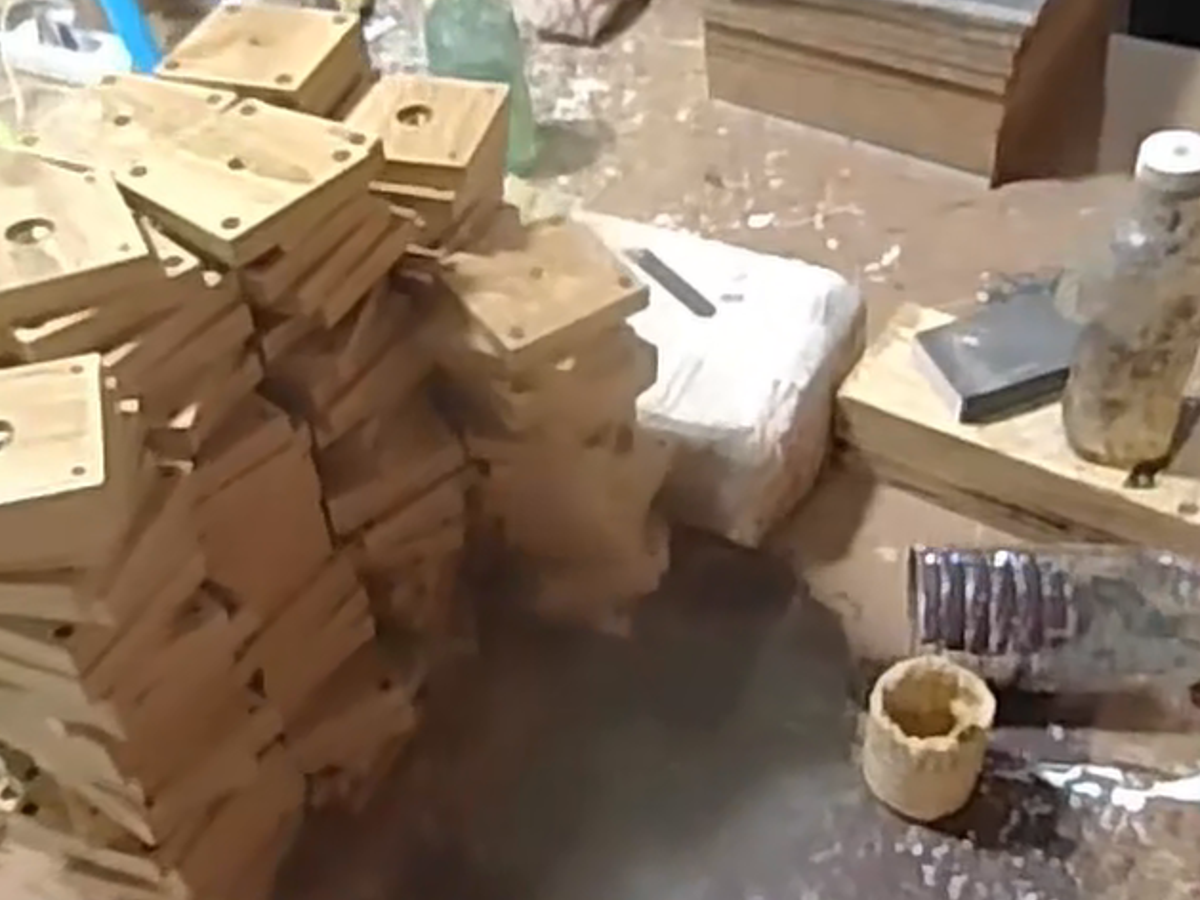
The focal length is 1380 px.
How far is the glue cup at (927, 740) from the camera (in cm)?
79.1
